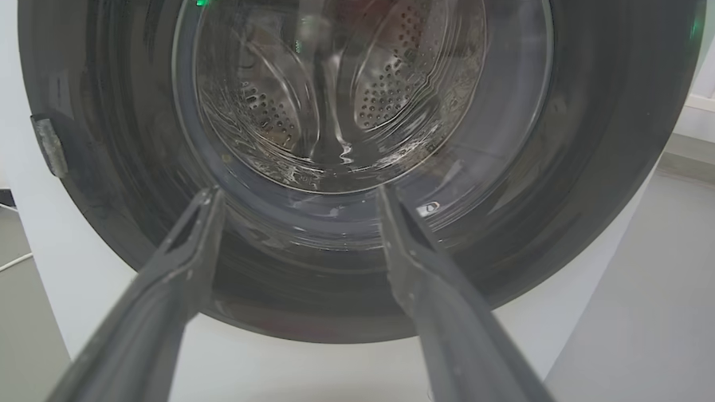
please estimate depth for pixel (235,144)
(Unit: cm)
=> 35.9 cm
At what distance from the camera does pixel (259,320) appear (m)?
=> 0.383 m
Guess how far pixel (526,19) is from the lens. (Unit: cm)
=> 32.1 cm
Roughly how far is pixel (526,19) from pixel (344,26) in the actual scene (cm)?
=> 14.7 cm
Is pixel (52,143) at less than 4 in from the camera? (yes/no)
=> no
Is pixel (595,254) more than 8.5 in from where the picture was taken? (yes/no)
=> yes
